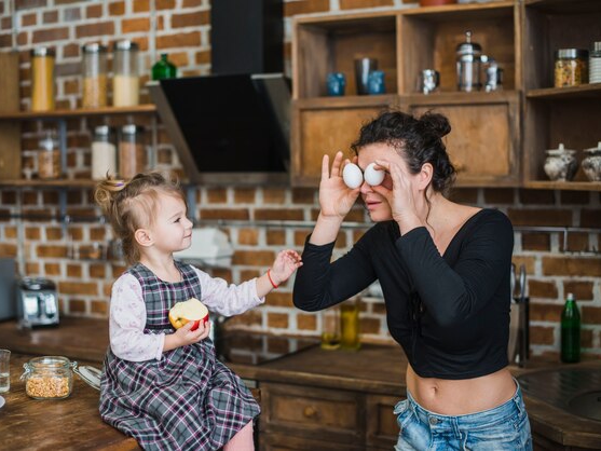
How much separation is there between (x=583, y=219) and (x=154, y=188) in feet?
5.41

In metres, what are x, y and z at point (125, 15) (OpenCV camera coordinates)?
(-0.81, -0.97, 4.13)

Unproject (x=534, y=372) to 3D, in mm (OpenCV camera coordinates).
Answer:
(791, 497, 3019)

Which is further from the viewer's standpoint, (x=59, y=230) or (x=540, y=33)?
(x=59, y=230)

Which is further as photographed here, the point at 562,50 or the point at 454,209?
the point at 562,50

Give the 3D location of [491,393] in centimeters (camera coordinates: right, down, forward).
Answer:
(45, 40, 212)

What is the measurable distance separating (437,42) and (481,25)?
177mm

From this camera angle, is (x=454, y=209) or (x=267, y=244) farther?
(x=267, y=244)

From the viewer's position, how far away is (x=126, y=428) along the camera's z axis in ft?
6.63

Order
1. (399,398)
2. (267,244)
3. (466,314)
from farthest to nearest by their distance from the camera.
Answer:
(267,244) → (399,398) → (466,314)

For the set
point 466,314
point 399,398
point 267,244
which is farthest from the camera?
point 267,244

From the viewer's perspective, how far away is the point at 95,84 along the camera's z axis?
3.99 meters

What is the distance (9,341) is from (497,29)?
92.4 inches

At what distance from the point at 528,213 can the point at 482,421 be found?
1.39m

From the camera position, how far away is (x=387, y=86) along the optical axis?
3.52 meters

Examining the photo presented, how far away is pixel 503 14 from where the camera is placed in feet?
10.4

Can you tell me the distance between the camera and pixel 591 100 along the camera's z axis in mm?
3118

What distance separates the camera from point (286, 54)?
3734 millimetres

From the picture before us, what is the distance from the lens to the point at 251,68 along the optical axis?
3501 millimetres

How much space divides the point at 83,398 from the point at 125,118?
2.15 metres

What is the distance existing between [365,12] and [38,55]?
5.32 feet

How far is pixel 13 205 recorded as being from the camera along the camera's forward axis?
4.53m

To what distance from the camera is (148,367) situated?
7.08 feet
